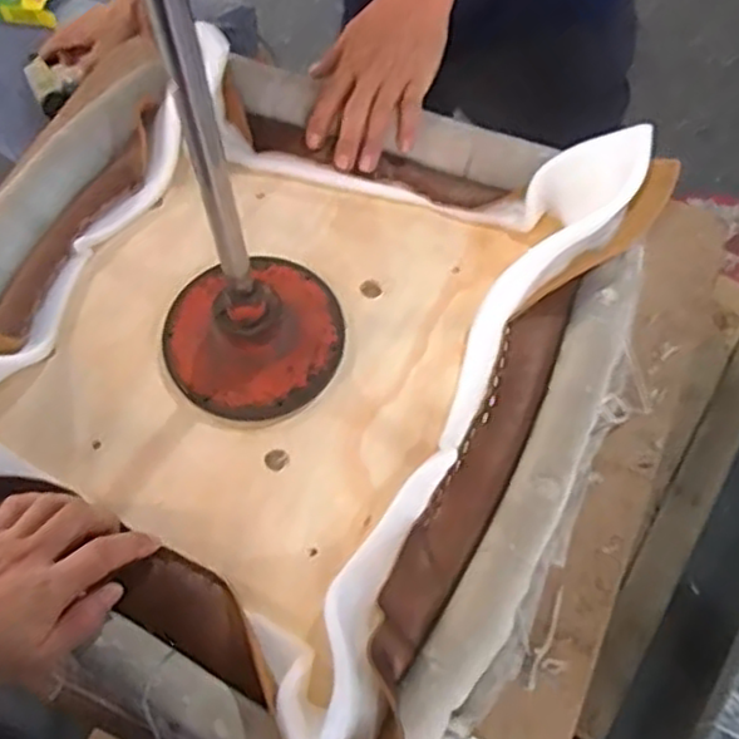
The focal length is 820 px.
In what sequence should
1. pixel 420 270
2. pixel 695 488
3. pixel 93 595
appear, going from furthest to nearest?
pixel 695 488 > pixel 420 270 > pixel 93 595

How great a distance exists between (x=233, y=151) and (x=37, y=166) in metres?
0.178

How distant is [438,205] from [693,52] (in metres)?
1.923

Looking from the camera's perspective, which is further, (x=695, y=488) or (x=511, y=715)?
(x=695, y=488)

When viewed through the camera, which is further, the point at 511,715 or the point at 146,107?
the point at 146,107

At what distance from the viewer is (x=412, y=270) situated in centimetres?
70.7

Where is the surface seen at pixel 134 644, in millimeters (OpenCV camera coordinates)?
(-163, 190, 555)

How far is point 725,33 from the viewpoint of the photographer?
2.331 meters

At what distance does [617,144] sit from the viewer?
65.4cm

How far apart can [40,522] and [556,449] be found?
1.215 feet

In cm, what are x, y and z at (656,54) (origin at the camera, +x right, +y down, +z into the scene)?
(78.8, -86.9, 232.7)

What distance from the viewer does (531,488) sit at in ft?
1.965

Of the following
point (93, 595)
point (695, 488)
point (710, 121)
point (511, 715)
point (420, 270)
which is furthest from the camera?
point (710, 121)

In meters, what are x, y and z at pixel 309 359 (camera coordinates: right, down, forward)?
(-0.048, -0.008, 0.642)

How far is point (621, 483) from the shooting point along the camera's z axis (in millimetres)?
668

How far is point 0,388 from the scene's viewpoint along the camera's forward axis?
2.113ft

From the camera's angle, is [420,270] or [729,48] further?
[729,48]

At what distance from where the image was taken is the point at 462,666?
548mm

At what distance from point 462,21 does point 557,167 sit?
0.300 metres

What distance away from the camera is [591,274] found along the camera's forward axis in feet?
2.244

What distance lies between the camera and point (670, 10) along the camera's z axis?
2.404m

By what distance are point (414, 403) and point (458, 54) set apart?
1.584 feet

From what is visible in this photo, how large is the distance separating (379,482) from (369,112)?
1.119 feet
